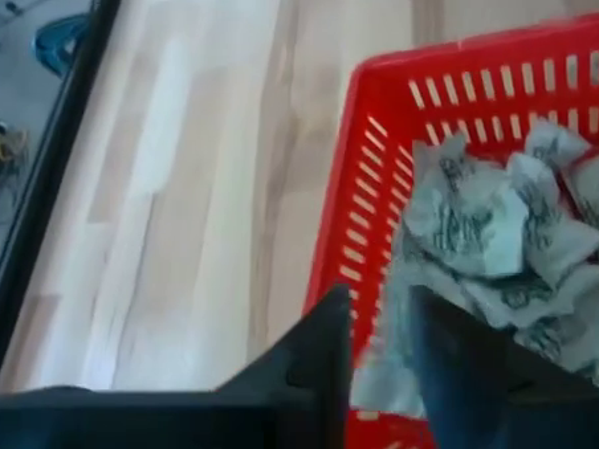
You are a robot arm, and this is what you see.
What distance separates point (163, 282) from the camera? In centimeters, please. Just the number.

27.1

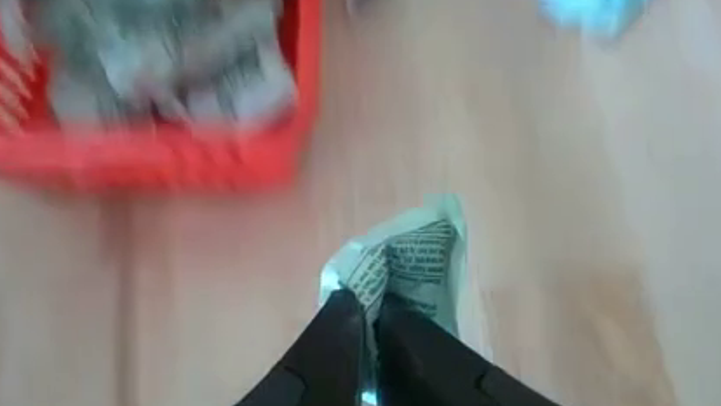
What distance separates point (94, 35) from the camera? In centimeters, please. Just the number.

16.7

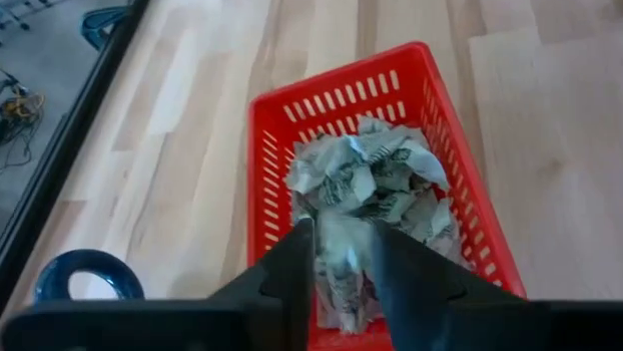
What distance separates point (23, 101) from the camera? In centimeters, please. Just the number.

239.2

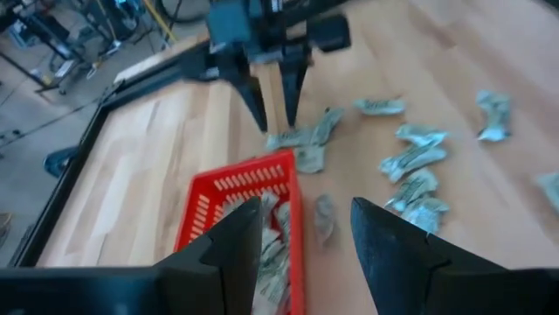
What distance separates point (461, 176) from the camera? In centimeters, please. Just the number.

23.8

